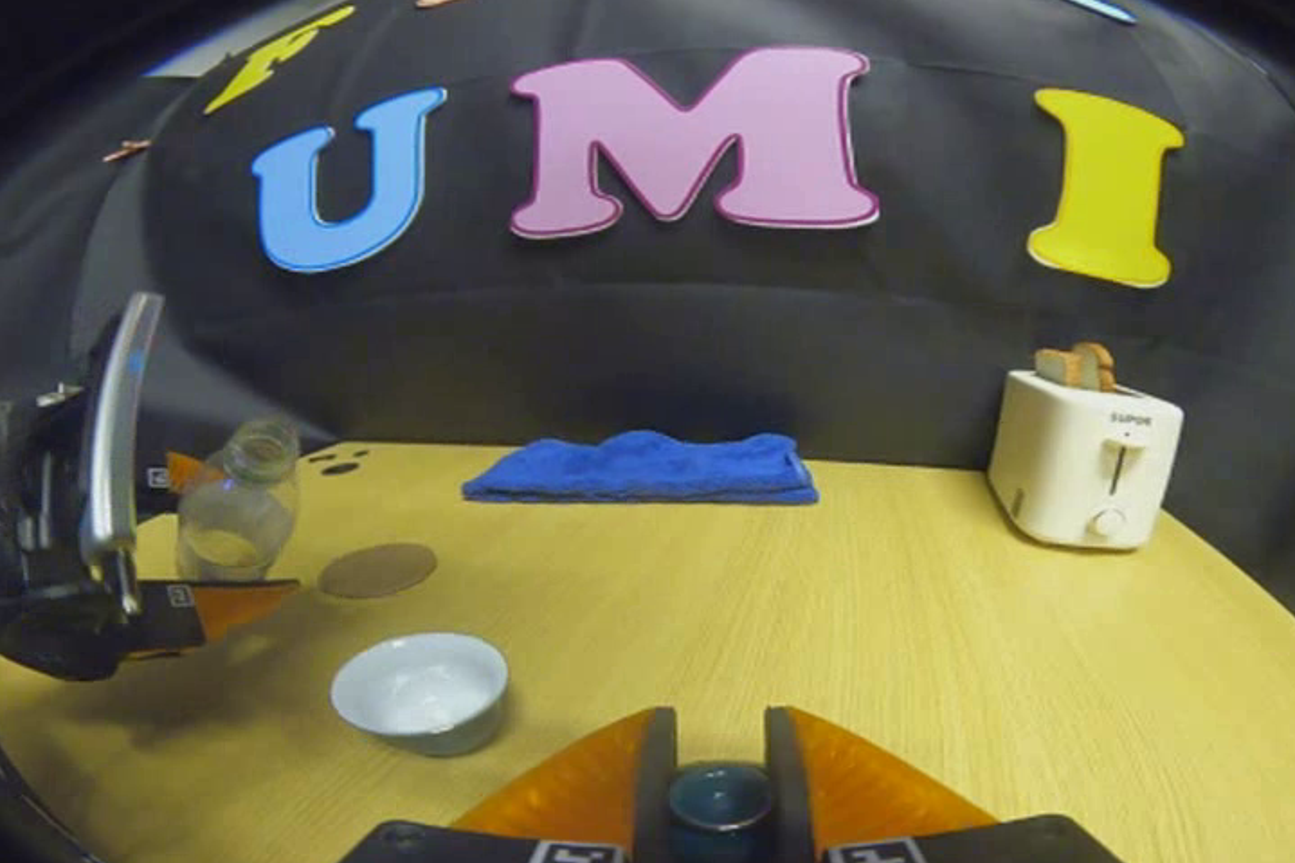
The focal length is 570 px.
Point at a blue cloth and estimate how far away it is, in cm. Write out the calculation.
Location: (636, 469)
Endpoints: (492, 465), (806, 468)
Span in the image = sqrt((806 - 492)^2 + (468 - 465)^2) = 314 px
Real span: about 33.8 cm
Distance = focal length * real span / span in the image = 570 * 33.8 / 314 = 61.4 cm
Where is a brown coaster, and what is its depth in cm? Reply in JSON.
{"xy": [389, 568], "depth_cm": 41.5}
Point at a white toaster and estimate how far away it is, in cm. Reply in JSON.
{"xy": [1085, 442], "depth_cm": 37.9}
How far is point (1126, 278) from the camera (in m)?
0.452
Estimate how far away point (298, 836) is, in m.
0.163
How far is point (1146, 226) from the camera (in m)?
0.412
